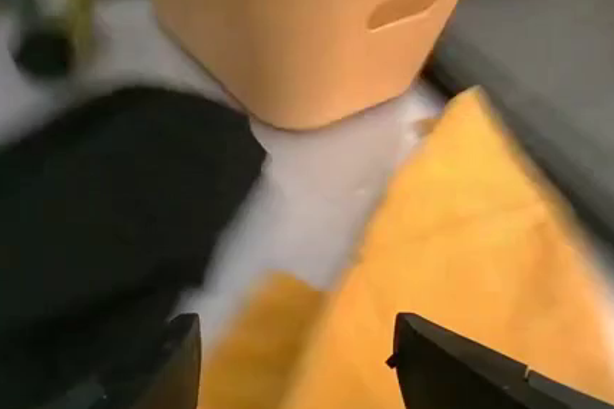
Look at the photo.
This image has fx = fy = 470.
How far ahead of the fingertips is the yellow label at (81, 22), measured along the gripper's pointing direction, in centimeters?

around 32.9 centimeters

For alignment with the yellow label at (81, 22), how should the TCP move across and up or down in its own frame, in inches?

6.3 inches left, then 3.9 inches up

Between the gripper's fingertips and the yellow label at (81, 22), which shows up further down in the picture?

the gripper's fingertips

